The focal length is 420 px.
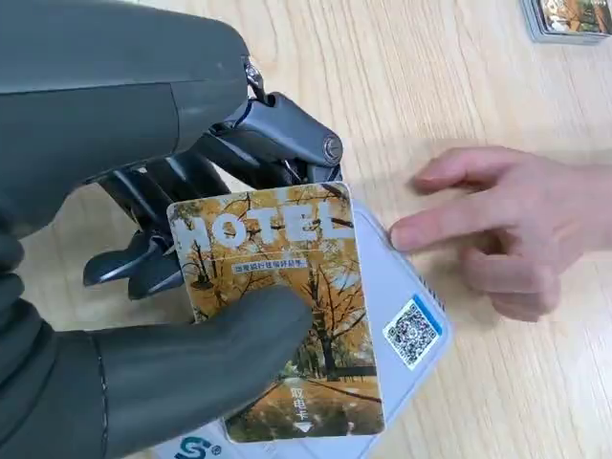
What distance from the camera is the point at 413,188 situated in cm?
24.5

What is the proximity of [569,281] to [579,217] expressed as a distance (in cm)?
7.9

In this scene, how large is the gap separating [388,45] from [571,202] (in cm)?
13.8

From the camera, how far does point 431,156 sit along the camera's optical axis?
256 millimetres

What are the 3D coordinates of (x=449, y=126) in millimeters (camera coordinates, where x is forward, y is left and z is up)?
(265, -91, 65)

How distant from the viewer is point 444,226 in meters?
0.214

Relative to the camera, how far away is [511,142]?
28.8 cm

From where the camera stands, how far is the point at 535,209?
219mm

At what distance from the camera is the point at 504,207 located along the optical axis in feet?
0.703

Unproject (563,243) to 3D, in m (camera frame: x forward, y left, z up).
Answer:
(0.224, -0.138, -0.007)

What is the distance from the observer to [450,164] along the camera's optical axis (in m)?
0.238

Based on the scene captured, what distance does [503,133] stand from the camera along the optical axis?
28.6 centimetres
